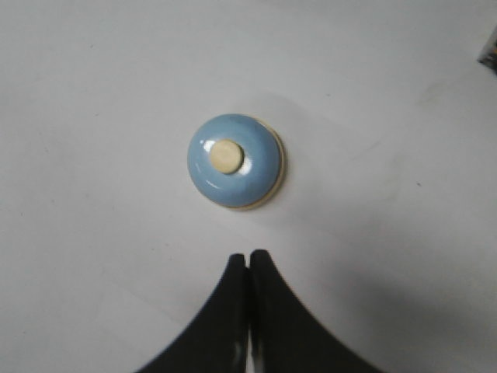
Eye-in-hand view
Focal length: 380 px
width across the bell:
0.06 metres
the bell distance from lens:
0.23 metres
